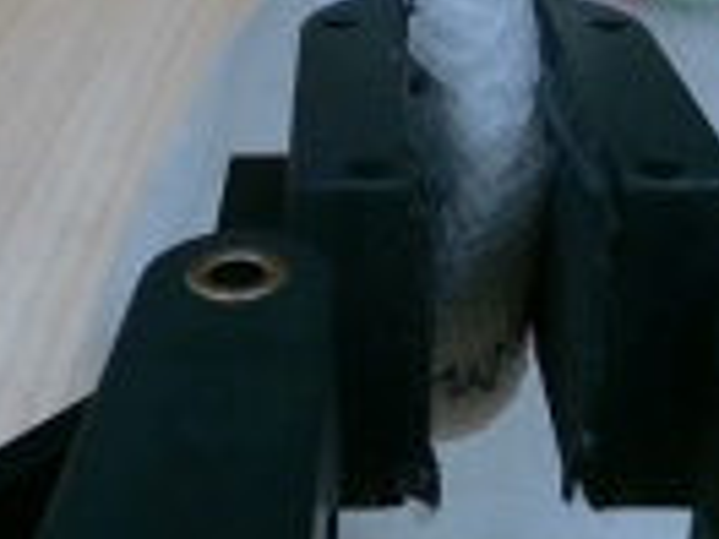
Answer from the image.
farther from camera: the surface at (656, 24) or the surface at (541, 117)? The surface at (656, 24), it's more distant.
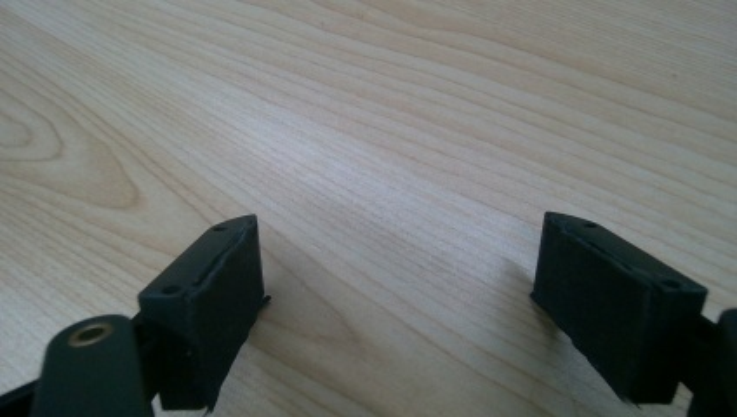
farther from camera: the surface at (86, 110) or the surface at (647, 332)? The surface at (86, 110), it's more distant.
